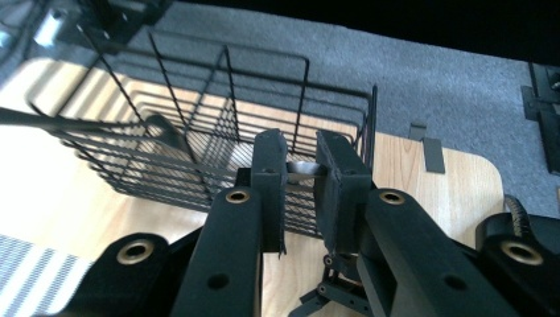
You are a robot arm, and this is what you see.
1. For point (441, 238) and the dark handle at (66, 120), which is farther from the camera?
The dark handle at (66, 120)
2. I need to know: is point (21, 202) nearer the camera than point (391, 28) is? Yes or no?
Yes
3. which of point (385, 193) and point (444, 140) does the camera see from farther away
Point (444, 140)
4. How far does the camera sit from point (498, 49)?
Approx. 102.3 centimeters
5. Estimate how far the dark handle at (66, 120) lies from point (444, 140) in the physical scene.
Approx. 119.2 centimeters
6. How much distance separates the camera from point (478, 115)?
Approx. 115.3 centimeters
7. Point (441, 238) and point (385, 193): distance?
Approx. 2.0 centimeters
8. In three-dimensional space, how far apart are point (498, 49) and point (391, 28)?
Approx. 38.8 centimeters
